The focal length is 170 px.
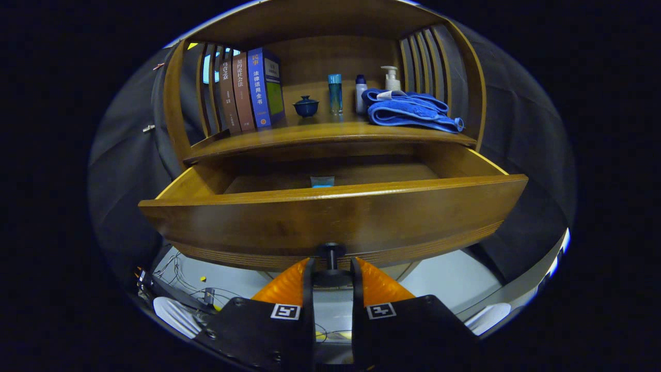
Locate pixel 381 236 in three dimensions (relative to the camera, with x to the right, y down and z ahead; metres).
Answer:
(0.039, 0.042, 0.134)

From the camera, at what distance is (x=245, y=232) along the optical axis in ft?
0.419

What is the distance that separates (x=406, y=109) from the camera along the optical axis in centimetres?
23.0

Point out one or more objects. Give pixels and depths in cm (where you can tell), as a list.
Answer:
- wooden drawer (331, 216): 12.0 cm
- countertop (331, 136): 21.6 cm
- white bottle (359, 90)
- pump bottle (391, 78): 34.7 cm
- folded blue towel (410, 109): 22.8 cm
- small dark blue lidded cup (306, 107): 37.7 cm

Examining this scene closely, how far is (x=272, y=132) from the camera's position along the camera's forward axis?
27.7 centimetres

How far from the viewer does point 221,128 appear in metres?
0.326

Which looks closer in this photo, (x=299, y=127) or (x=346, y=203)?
(x=346, y=203)

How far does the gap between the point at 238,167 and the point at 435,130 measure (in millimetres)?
450

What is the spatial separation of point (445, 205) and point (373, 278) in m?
0.089

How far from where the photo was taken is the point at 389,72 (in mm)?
337

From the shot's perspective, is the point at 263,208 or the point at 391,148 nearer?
the point at 263,208

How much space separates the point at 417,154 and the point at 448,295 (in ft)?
2.957

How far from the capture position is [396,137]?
0.210m

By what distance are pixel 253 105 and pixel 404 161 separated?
399mm

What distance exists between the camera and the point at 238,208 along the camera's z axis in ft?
0.372

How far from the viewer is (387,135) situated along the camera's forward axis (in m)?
0.211

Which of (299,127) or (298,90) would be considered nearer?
(299,127)

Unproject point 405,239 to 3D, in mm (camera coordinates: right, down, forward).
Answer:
(65, 49, 139)
